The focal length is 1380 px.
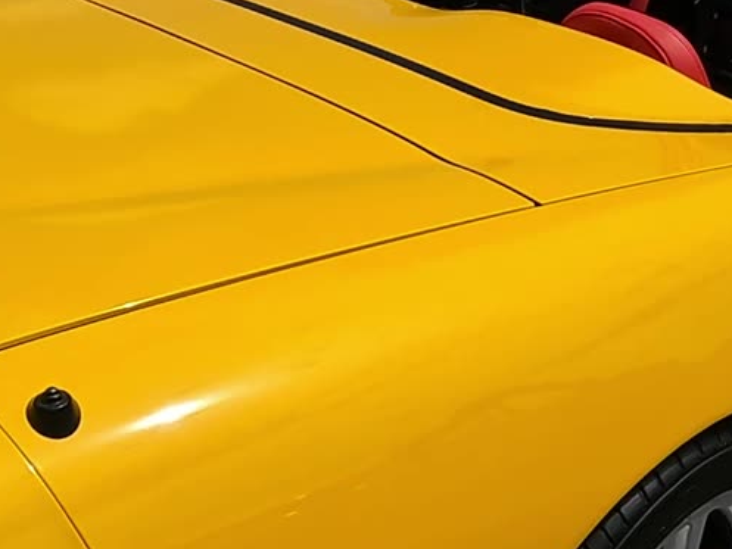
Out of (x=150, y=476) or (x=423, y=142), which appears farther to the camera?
(x=423, y=142)

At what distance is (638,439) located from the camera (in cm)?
159

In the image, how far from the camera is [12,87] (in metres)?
1.92

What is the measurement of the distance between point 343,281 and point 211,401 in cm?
23

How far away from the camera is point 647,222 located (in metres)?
1.68

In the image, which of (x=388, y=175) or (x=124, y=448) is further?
(x=388, y=175)

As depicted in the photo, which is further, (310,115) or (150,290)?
(310,115)

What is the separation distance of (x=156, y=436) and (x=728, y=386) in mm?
761

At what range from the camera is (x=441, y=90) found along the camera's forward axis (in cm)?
201

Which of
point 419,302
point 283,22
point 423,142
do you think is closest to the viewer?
point 419,302

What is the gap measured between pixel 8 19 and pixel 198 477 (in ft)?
3.94

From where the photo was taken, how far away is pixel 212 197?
1634 millimetres

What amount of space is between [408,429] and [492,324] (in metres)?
0.17

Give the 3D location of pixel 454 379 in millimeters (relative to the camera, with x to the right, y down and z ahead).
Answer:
(92, 108, 1435)

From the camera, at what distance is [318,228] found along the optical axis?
61.6 inches

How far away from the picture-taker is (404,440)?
1386 mm

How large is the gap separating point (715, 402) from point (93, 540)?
0.81 metres

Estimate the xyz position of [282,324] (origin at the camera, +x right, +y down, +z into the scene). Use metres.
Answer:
(-0.08, 0.05, 1.39)

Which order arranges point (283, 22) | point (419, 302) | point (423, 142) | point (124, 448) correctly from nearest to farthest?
point (124, 448) < point (419, 302) < point (423, 142) < point (283, 22)

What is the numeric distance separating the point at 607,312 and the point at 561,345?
0.08 meters

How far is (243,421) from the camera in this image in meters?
1.31

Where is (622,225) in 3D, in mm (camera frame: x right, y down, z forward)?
(311, -59, 1662)

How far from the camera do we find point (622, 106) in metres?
2.02
